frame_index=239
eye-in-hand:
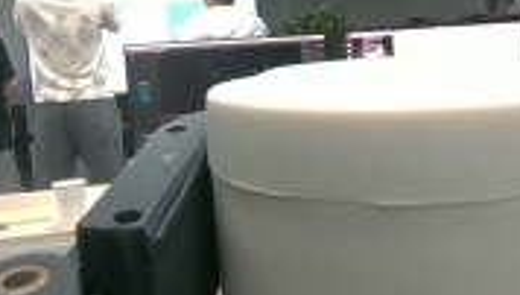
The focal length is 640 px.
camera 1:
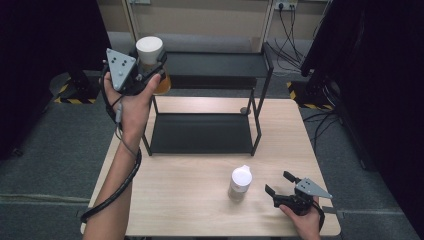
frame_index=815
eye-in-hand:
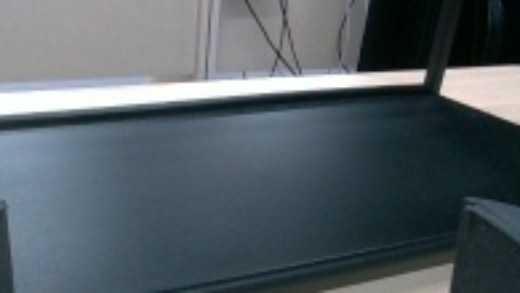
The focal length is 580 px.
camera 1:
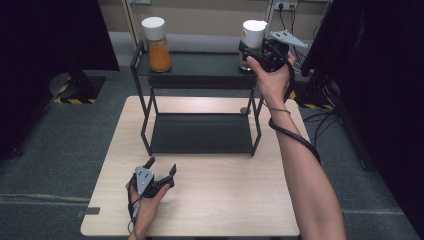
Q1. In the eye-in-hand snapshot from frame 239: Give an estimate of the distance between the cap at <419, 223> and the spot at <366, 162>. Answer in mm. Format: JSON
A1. {"answer_mm": 8}

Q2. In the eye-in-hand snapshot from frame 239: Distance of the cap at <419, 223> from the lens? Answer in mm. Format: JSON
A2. {"answer_mm": 64}

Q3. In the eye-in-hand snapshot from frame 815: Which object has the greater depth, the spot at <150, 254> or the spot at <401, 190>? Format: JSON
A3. {"answer": "spot at <401, 190>"}

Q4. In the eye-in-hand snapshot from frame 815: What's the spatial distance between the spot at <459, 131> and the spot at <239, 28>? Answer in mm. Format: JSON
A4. {"answer_mm": 1240}

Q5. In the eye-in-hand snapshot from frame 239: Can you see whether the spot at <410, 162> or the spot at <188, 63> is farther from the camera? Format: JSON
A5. {"answer": "spot at <188, 63>"}

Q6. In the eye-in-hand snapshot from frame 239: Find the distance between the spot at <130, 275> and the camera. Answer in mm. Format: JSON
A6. {"answer_mm": 74}

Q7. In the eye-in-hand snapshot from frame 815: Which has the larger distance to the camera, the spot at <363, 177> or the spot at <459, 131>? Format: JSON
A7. {"answer": "spot at <459, 131>"}

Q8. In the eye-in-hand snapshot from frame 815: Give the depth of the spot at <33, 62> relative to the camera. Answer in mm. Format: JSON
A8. {"answer_mm": 1401}

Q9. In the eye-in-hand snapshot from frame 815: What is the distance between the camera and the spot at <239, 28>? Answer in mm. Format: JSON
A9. {"answer_mm": 1592}

